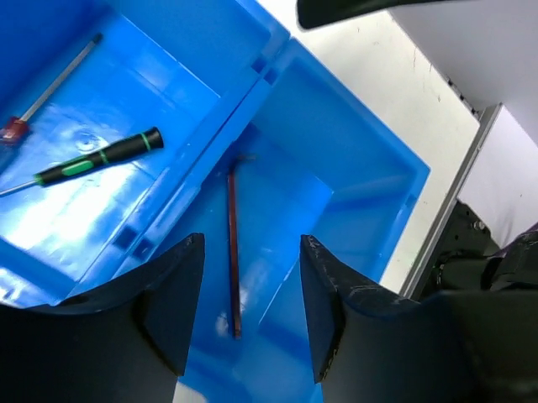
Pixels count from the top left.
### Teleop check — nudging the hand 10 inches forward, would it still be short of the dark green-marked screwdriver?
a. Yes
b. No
b

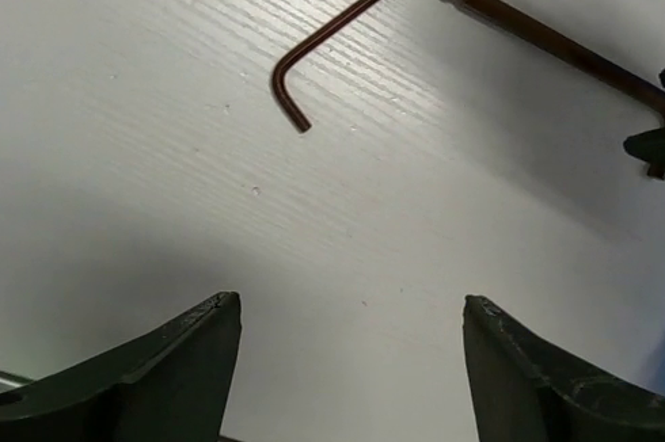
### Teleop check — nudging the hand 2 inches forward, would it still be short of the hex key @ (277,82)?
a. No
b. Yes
b

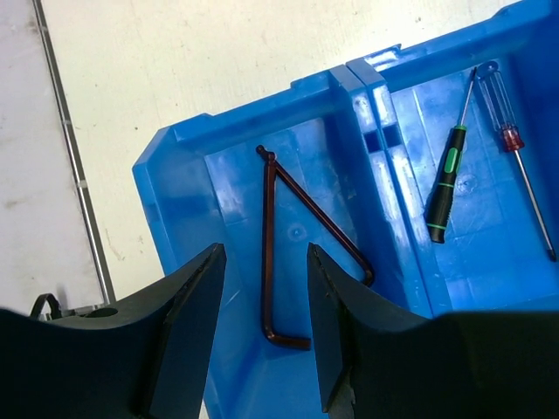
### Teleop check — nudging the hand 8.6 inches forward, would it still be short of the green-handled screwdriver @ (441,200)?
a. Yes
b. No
b

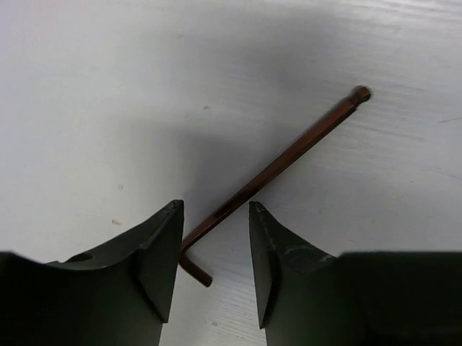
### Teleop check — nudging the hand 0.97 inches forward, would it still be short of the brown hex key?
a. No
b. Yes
a

